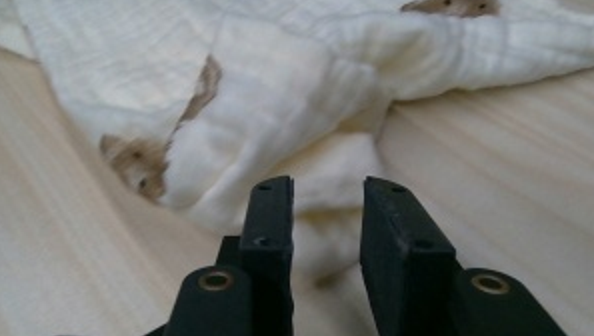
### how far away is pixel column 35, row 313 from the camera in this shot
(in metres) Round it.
0.13 metres.

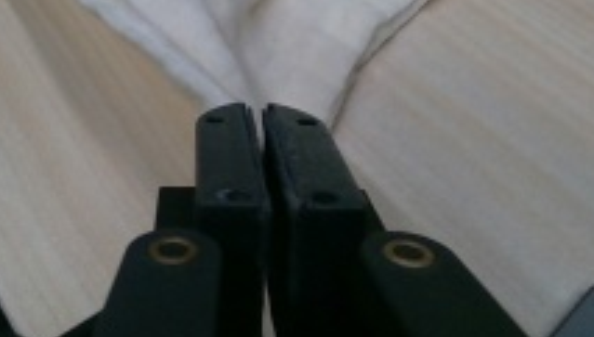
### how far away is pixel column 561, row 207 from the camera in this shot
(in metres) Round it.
0.14 metres.

